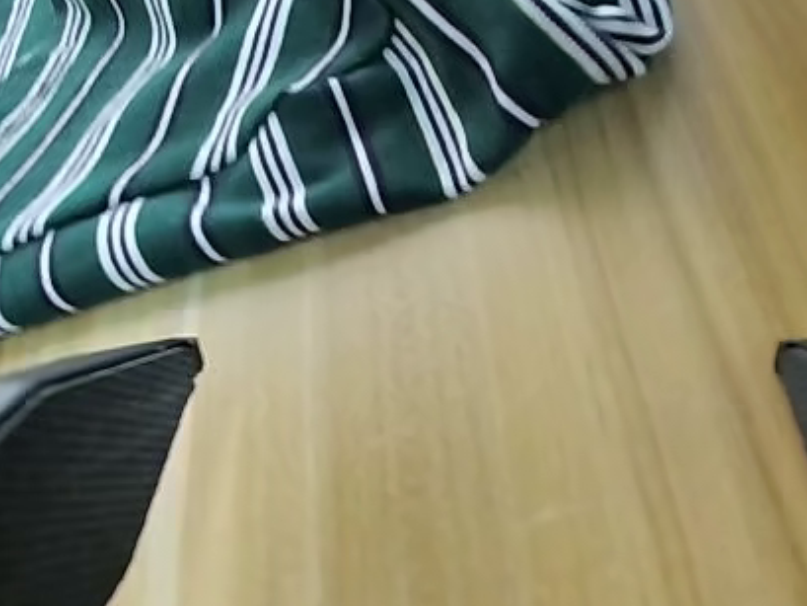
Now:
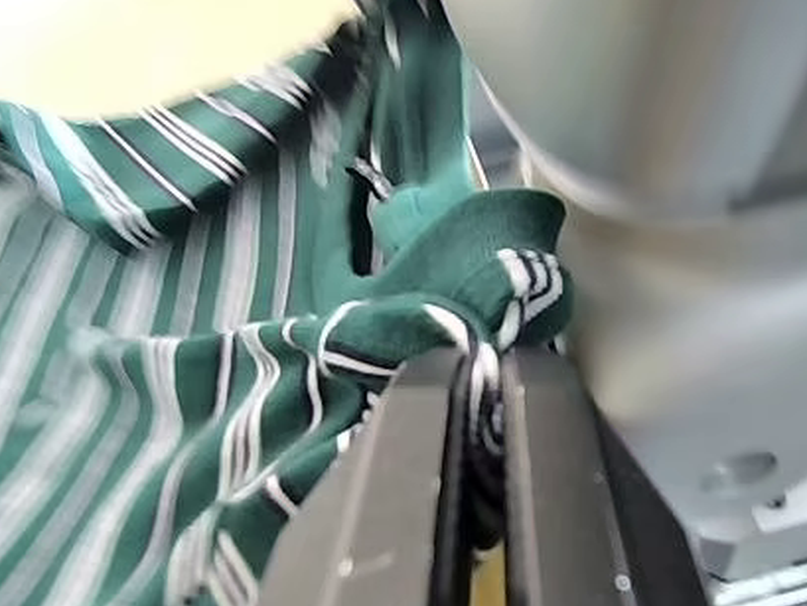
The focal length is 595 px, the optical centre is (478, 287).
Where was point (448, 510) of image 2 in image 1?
on the gripper
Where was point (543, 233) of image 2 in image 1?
moved
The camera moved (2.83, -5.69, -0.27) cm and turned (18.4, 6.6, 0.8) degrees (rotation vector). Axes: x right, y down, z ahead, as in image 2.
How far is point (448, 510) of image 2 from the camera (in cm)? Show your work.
In image 1: it moves with the camera, so can't triangulate
Depth ~ 6.2 cm
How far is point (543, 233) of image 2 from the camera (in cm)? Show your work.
In image 1: it moved, so can't triangulate
Depth ~ 11.1 cm
